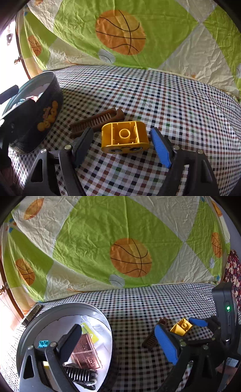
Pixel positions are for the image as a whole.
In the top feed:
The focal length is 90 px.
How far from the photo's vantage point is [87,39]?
252mm

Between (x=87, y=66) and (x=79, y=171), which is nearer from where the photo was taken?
(x=79, y=171)

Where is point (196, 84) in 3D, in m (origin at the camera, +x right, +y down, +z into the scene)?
(0.253, -0.066, 0.229)

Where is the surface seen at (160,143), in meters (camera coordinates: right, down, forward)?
(0.039, 0.040, 0.080)

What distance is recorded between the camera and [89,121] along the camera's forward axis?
0.151 metres

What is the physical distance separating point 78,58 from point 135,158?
41.1 cm

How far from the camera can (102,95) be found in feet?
0.710

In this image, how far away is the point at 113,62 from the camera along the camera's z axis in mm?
319

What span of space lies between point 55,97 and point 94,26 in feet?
0.788

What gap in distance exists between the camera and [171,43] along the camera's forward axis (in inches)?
7.65

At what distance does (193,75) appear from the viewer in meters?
0.243

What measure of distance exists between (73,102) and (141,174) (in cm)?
20.6

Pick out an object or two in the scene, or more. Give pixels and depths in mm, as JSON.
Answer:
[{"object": "checkered desk", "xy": [165, 97], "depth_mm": 200}, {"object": "brown comb", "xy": [96, 121], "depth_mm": 150}, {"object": "round tin", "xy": [45, 105], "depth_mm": 132}, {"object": "yellow block", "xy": [125, 137], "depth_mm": 100}]

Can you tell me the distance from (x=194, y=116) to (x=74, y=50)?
1.523 ft

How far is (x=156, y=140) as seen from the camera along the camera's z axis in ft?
0.301

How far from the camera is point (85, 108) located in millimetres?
189

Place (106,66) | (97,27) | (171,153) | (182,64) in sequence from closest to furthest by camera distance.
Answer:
(171,153) → (97,27) → (182,64) → (106,66)

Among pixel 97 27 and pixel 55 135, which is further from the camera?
pixel 97 27
